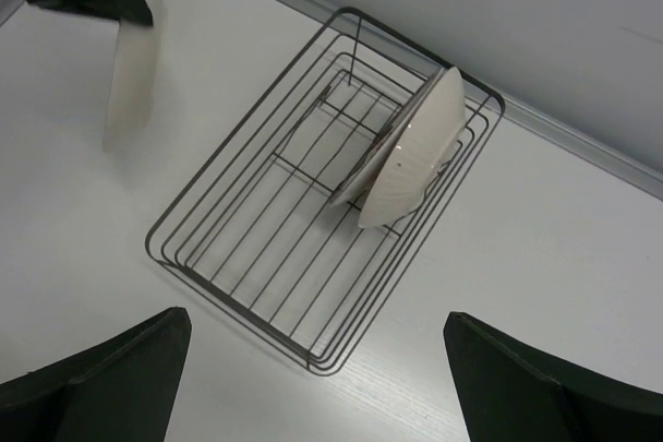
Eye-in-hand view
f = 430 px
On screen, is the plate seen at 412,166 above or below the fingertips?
Above.
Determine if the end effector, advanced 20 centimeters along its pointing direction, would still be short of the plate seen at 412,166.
Yep.
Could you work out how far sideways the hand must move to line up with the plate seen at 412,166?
Right: 9.4 centimeters.
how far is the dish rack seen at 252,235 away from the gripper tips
43.6 centimeters.
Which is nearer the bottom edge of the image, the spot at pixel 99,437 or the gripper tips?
The spot at pixel 99,437.
